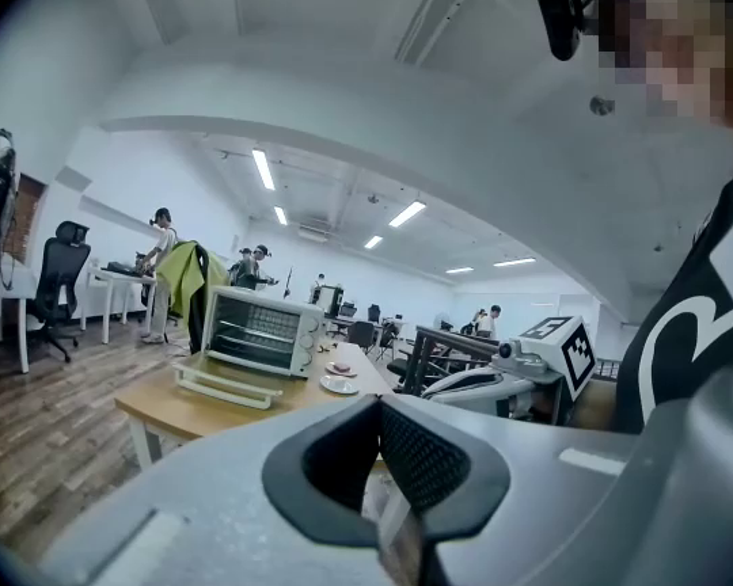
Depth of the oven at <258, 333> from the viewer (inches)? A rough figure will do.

Looks like 30 inches.

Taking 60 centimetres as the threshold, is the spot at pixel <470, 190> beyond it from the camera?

Yes.

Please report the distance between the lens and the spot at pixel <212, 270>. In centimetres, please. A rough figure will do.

That's 90 centimetres.

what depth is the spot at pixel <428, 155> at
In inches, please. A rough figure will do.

Maybe 56 inches.

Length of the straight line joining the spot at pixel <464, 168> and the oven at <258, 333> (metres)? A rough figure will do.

That's roughly 1.90 metres.

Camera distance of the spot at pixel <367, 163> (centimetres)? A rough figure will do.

I'd estimate 151 centimetres.

